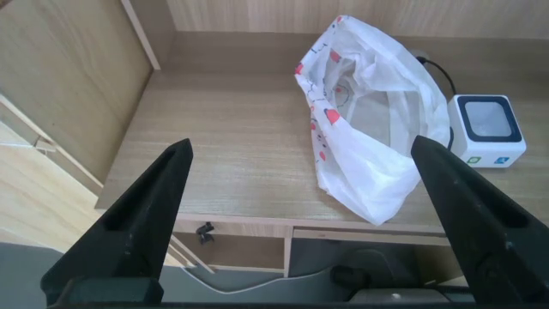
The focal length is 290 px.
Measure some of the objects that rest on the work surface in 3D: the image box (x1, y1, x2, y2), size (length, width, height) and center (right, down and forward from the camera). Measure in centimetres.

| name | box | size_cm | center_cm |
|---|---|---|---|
| white plastic bag | [295, 15, 449, 225] | [29.0, 25.0, 11.8] | [14.3, -7.2, 46.4] |

